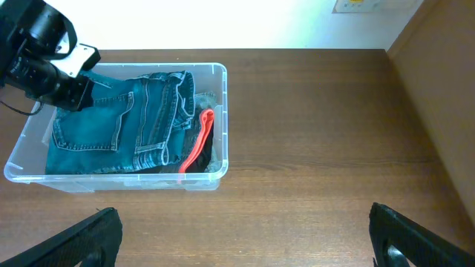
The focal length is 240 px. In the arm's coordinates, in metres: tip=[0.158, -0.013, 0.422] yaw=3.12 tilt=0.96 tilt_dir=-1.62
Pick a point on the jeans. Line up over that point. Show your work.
Jeans: pixel (122, 136)
Spot straight below the gripper: (225, 264)
Offset right in the picture: about -0.213 m
Offset up in the picture: about 0.215 m
Picture right, in the arm's axes = (cos(yaw), sin(yaw)) = (cos(3.12), sin(3.12)) = (-1.000, 0.022)
Picture up, in the arm's axes = (-sin(yaw), cos(yaw)) = (-0.022, -1.000)
Move = offset right * picture right + offset up * picture up = -0.213 * (-1.000, 0.022) + 0.215 * (-0.022, -1.000) = (0.208, -0.220) m
Target = tip + move = (0.158, -0.013) + (0.208, -0.220) = (0.366, -0.233) m
Length of the move = sqrt(0.208^2 + (-0.220)^2) = 0.303 m
Lined up already (within 0.02 m)? 0.303 >= 0.02, so no
